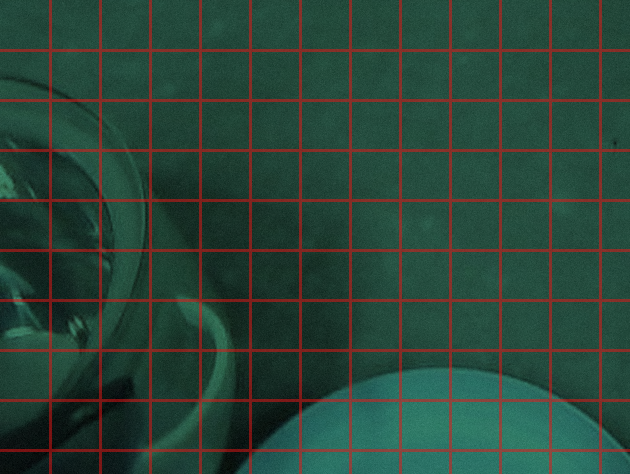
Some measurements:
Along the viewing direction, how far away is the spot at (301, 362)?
About 44.4 centimeters

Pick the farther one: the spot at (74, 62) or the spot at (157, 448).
The spot at (74, 62)

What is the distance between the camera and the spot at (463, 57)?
About 56.3 centimeters

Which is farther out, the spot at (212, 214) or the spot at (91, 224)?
The spot at (212, 214)

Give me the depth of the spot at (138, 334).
About 31.7 centimeters

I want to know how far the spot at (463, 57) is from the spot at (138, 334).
About 32.9 centimeters

